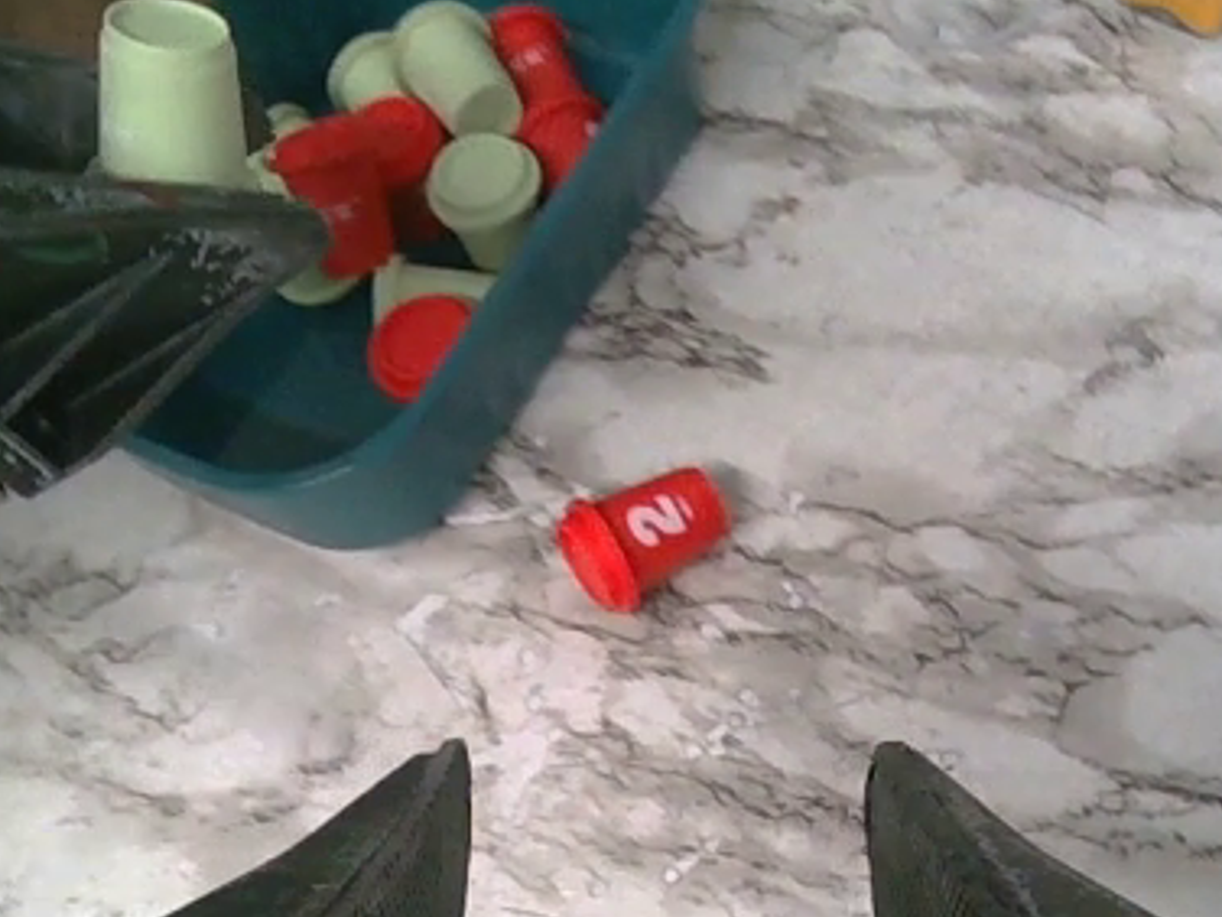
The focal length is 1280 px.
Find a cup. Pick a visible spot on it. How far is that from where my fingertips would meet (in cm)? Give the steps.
Where the fingertips would meet: at (637, 786), depth ≈ 14.9 cm
Cup: at (632, 541), depth ≈ 35.8 cm
Forward = object depth - fingertip depth = 35.8 - 14.9 = 20.9 cm
Right of the fingertips ≈ -0.9 cm
Down from the fingertips ≈ -4.3 cm
Total distance = √(forward² + right² + down²) = √(20.9² + (-0.9)² + (-4.3)²) = 21.4 cm
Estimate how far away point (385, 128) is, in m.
0.411
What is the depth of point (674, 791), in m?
0.359
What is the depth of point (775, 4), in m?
0.472
